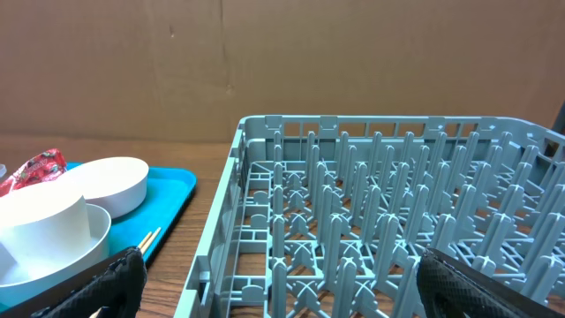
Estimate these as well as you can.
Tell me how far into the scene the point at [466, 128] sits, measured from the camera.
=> Approx. 501mm.
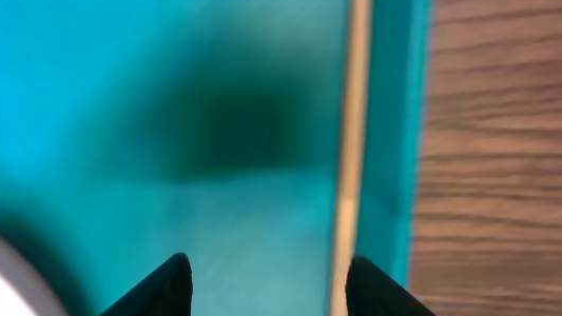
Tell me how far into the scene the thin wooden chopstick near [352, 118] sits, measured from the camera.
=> Approx. 123mm.
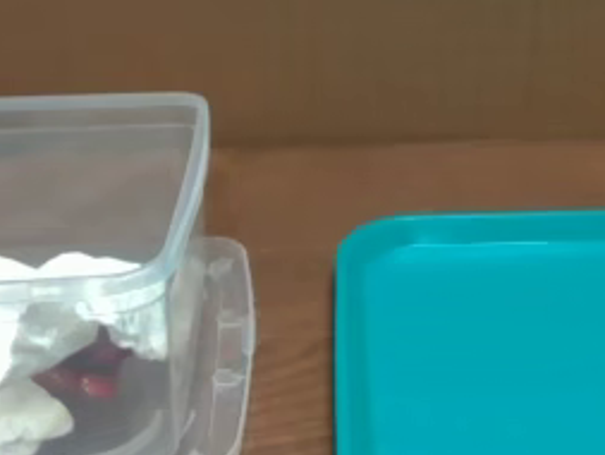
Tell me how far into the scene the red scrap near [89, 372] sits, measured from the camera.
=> Approx. 297mm.
